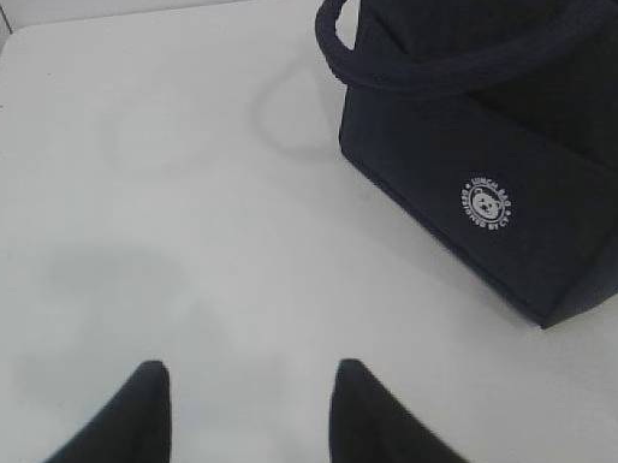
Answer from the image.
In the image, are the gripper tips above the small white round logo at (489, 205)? No.
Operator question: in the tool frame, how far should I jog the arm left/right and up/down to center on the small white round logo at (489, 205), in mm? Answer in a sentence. The in-plane displacement from the gripper axis to the small white round logo at (489, 205) amounts to 145 millimeters right and 28 millimeters down.
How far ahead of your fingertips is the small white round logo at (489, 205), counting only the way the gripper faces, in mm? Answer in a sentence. Ignoring sideways offset, the small white round logo at (489, 205) is ahead of the fingertips along the tool axis by 242 millimeters.
